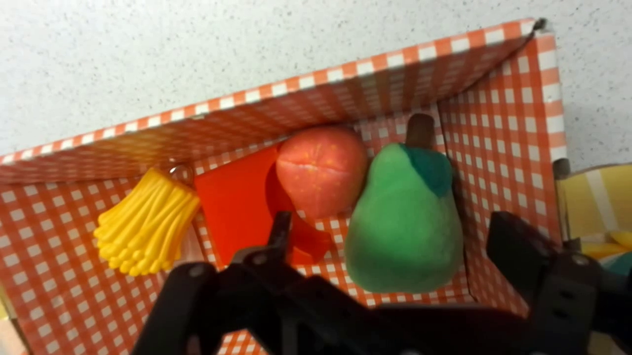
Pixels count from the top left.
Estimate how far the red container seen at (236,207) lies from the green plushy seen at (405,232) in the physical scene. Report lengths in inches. 4.0 inches
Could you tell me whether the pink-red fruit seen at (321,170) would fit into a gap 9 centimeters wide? Yes
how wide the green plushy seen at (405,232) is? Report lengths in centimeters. 5.2 centimeters
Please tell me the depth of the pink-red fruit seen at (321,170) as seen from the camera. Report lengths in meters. 0.187 meters
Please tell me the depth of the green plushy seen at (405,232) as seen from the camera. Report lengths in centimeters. 17.6 centimeters
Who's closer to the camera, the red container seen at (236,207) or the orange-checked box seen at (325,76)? The orange-checked box
